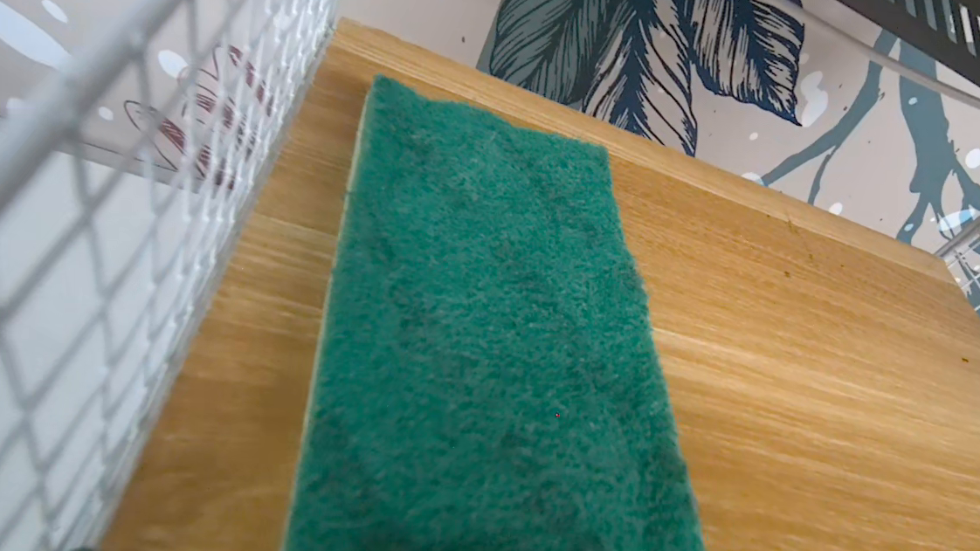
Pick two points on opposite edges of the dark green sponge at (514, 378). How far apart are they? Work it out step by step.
Actual size: about 6.9 cm
Opposite edges: (320, 343), (669, 406)
Size in pixels = sqrt((669 - 320)^2 + (406 - 343)^2) = 355 px
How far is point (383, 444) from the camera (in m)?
0.096
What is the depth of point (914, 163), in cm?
50.4
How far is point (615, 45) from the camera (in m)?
0.422
